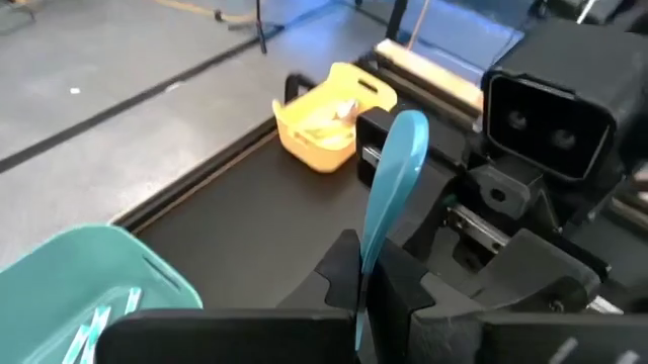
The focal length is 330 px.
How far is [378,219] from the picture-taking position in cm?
8.0

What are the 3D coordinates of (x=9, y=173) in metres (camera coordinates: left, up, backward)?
(1.350, 0.051, -1.380)

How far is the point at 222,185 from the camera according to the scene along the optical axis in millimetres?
516

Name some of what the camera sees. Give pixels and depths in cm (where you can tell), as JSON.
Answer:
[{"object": "teal-blue spoon", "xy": [390, 182]}, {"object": "teal bin", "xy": [100, 299], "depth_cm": 38.4}]

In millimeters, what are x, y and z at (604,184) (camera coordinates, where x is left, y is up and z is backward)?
(-113, 0, -132)

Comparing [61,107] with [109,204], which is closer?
[109,204]

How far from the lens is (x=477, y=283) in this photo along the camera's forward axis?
12.5 cm

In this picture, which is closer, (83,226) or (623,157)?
(623,157)

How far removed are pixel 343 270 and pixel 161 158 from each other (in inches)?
65.47

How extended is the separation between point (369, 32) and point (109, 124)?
6.151 feet

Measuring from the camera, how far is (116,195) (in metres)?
1.386

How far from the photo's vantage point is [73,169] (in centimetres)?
143.2

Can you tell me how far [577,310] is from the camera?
0.119 meters

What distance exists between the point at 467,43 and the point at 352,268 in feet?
9.865

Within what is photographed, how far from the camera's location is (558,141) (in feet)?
0.416

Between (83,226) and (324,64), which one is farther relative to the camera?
(324,64)

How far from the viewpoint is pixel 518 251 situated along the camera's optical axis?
125 mm

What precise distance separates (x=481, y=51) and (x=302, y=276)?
2.747 metres
